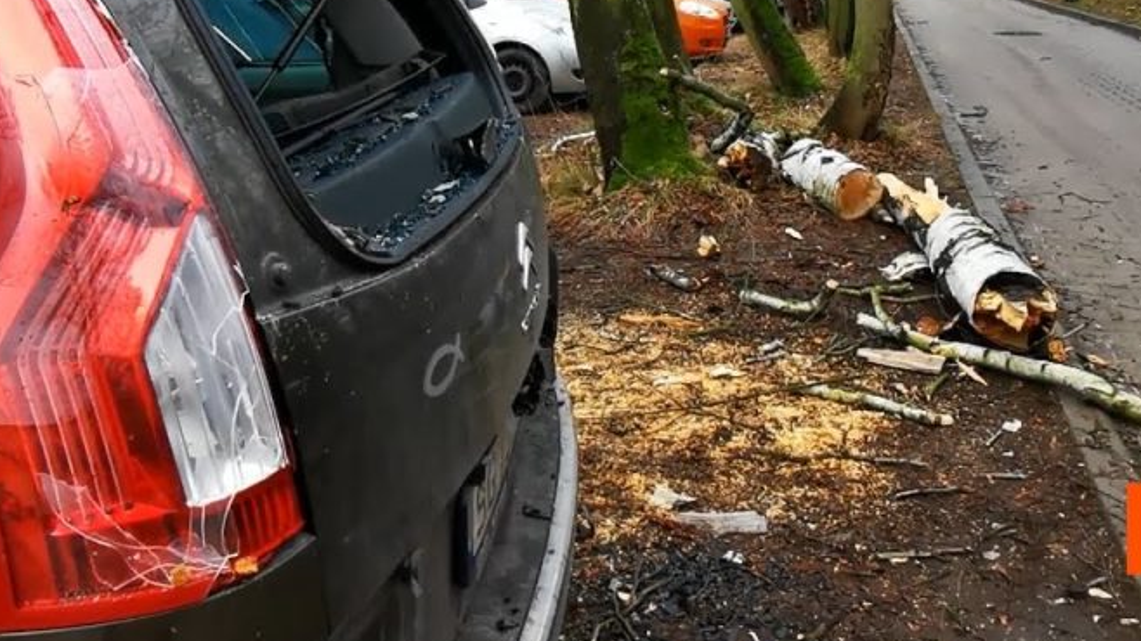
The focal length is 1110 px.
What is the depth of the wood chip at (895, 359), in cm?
446.1
